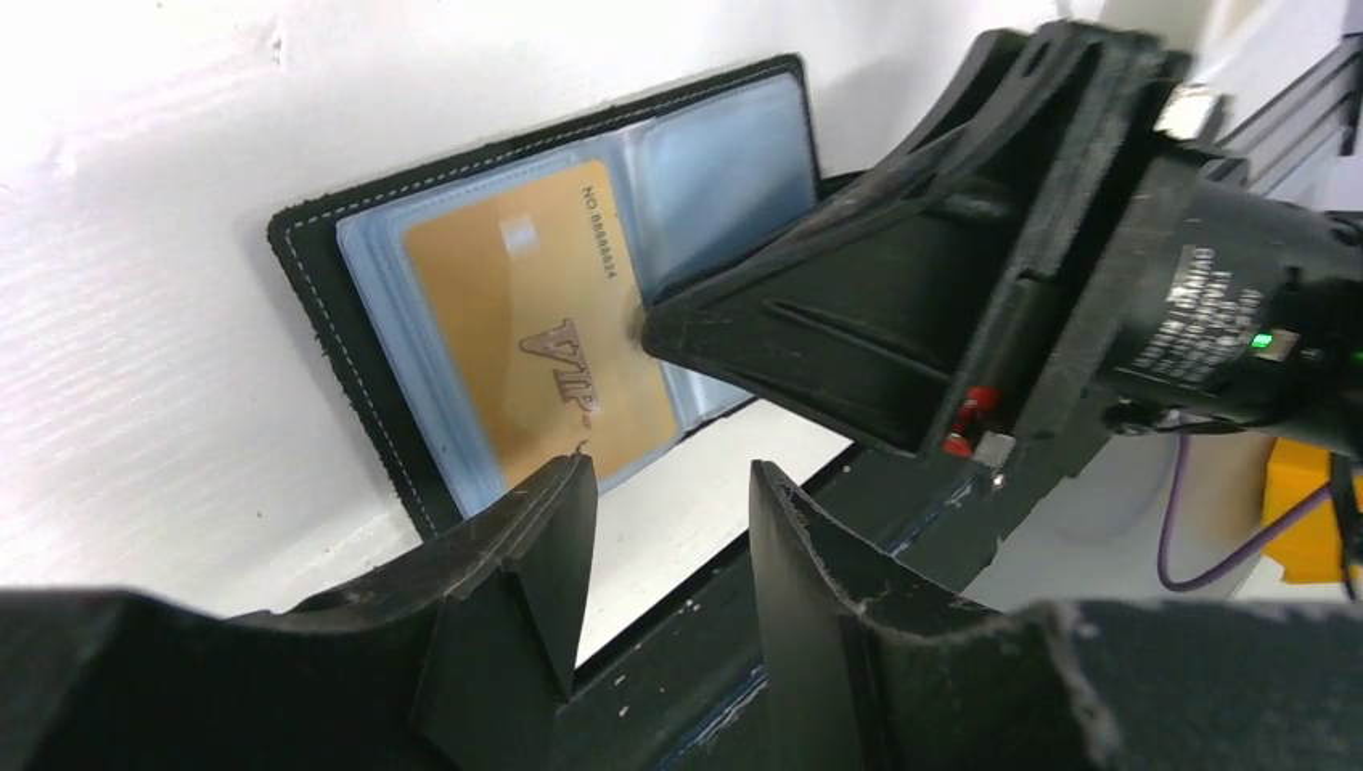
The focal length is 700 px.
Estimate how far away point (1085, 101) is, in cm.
14.0
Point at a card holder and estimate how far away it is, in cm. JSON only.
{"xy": [423, 289], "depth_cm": 16.4}
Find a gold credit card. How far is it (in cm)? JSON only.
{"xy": [523, 265], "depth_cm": 17.6}
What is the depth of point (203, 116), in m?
0.138
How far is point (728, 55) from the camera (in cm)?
20.6
